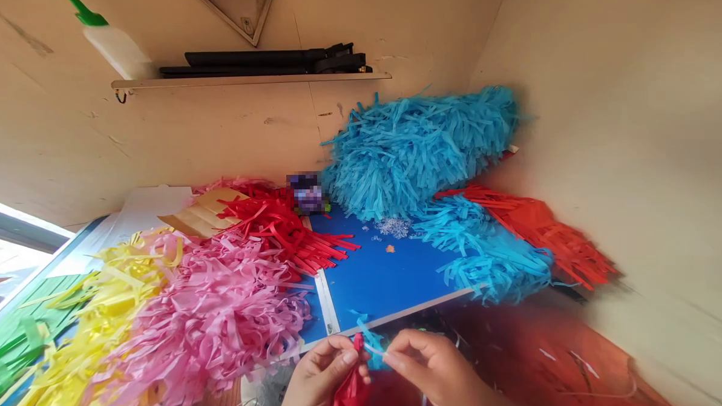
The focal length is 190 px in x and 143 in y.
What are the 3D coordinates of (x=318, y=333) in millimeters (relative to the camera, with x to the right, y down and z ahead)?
(-73, 299, 330)

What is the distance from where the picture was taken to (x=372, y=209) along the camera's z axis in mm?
555

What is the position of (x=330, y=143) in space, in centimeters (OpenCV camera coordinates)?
(-10.1, -25.9, 62.1)

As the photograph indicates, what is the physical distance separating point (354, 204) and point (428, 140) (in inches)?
11.70

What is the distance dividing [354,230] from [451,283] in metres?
0.269

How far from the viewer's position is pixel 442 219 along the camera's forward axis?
1.743ft

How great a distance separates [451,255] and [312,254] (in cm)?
32.4

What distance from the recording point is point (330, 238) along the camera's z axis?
19.44 inches

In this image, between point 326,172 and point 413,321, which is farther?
point 326,172

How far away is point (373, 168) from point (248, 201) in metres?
0.364

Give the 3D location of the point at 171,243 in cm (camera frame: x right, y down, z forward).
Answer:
(-40.1, 11.5, 40.4)

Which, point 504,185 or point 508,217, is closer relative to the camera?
point 508,217

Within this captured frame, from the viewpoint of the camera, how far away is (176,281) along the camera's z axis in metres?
0.370

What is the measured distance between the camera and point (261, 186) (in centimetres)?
63.1

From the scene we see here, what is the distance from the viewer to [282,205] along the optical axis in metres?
0.517

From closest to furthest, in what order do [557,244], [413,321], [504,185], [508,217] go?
1. [413,321]
2. [557,244]
3. [508,217]
4. [504,185]

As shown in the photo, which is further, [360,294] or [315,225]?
[315,225]

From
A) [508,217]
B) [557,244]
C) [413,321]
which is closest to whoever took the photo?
[413,321]

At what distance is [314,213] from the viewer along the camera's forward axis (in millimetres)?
565

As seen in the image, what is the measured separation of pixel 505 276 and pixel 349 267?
1.082ft

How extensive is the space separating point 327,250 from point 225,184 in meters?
0.430

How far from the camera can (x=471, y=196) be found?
592mm

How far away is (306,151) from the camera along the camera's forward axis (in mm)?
622
